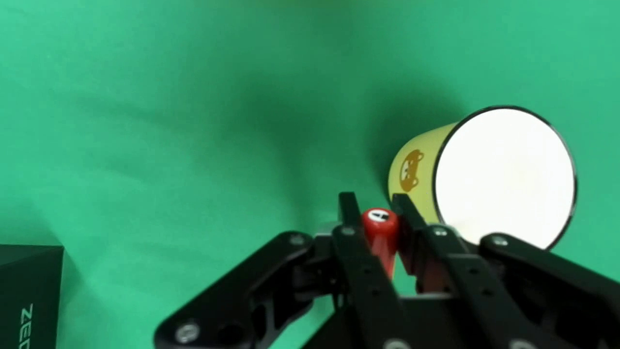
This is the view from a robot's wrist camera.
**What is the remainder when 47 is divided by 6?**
The remainder when 47 is divided by 6 is 5.

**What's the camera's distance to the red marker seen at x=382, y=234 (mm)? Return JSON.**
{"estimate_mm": 150}

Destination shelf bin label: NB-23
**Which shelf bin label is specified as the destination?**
Bin NB-23

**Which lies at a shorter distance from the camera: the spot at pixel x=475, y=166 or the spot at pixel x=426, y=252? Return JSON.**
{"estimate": "spot at pixel x=426, y=252"}

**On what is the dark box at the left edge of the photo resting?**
The dark box is resting on the green surface.

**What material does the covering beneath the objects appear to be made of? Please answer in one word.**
Fabric

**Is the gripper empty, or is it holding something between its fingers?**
The gripper is holding a red object between its fingers.

